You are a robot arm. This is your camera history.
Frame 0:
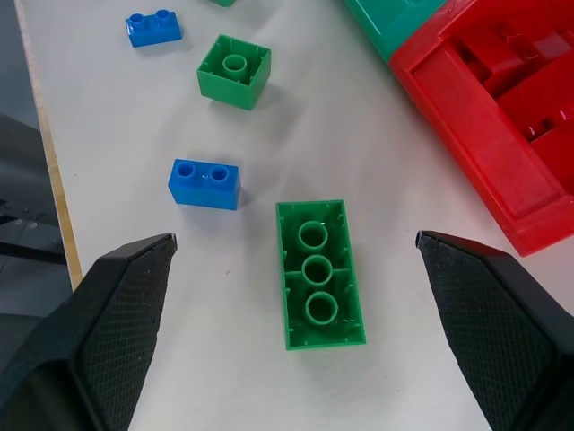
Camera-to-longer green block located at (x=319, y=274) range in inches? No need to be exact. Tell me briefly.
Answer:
It's roughly 7 in from the lens.
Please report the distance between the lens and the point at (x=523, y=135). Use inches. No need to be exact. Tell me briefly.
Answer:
I'd estimate 7 in.
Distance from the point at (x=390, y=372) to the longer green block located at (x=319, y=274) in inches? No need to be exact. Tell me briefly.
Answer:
I get 2 in.
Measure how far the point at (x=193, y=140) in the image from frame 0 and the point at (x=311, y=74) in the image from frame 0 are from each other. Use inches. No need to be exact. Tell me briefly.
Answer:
Around 3 in.
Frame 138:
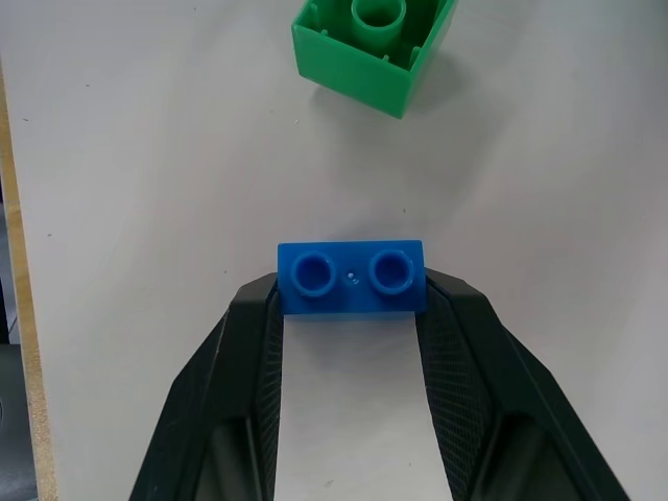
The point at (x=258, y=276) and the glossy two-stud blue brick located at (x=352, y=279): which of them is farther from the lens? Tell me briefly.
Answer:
Probably the point at (x=258, y=276).
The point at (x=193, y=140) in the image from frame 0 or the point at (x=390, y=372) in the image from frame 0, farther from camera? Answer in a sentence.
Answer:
The farther one is the point at (x=193, y=140) in the image from frame 0.
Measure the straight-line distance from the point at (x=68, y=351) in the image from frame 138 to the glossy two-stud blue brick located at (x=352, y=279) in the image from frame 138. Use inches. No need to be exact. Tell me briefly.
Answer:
Just about 3 in.
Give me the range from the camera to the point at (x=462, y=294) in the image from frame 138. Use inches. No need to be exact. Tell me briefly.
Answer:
I'd estimate 3 in.
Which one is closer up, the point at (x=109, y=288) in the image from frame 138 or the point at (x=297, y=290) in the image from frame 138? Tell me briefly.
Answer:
the point at (x=297, y=290) in the image from frame 138
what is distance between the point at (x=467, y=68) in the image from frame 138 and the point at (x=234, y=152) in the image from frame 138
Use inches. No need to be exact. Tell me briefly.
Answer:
About 3 in, straight-line.
